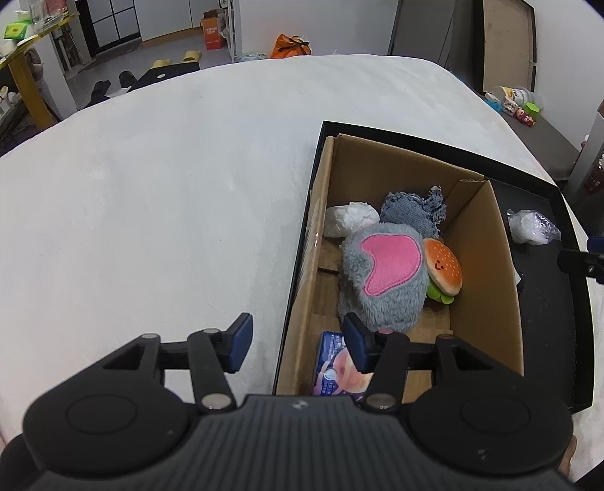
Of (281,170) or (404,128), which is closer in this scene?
(281,170)

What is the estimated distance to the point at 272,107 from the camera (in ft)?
1.33

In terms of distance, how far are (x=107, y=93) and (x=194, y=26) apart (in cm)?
103.2

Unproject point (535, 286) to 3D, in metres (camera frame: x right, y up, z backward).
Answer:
(0.299, -0.043, -0.253)

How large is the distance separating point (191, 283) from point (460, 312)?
25.0 centimetres

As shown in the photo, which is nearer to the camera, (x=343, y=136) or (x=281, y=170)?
(x=343, y=136)

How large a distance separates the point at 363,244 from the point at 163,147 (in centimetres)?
32.3

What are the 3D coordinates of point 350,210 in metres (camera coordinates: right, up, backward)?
(0.046, 0.034, -0.231)

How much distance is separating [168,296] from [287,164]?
20.7 cm

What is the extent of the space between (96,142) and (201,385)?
0.50 m

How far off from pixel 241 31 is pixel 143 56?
1172mm

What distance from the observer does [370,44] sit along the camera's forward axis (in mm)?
1283

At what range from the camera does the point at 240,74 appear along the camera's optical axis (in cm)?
47.2

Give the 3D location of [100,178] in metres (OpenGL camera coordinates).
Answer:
(-0.284, 0.106, -0.329)

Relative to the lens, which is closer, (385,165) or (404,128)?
(385,165)

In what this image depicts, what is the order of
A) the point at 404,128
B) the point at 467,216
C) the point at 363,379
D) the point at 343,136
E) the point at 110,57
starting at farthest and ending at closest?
the point at 110,57 → the point at 404,128 → the point at 467,216 → the point at 343,136 → the point at 363,379

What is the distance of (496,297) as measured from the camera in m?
0.17

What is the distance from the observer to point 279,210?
0.30 meters

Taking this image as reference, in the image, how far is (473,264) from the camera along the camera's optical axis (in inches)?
8.20

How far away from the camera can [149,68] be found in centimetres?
145.2

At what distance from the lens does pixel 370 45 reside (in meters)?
1.29

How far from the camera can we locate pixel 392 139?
32.6cm

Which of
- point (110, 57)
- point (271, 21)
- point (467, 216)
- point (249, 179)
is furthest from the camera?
point (110, 57)
